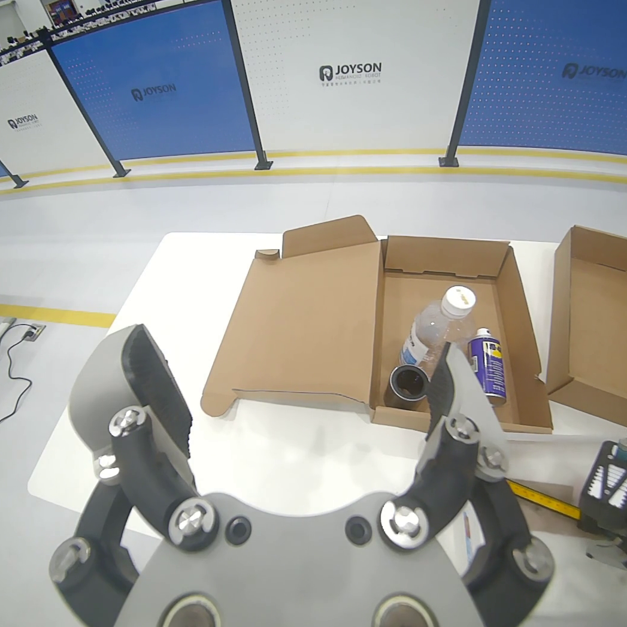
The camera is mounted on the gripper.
Q1. Hey, which is nearer the camera, the white cap at (460,299) or the cardboard box at (324,314)? Format: JSON
A1. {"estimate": "white cap"}

Q2. Estimate how far from the lens the short black cylinder at (406,388) is. I need it in m. Format: JSON
A2. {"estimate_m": 0.377}

Q3. The white cap at (460,299) — how wide is it in reality? I need it in m. Format: JSON
A3. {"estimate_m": 0.029}

Q4. Guess how far the blue spray can is from the lens. I need it in m. Format: JSON
A4. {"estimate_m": 0.399}

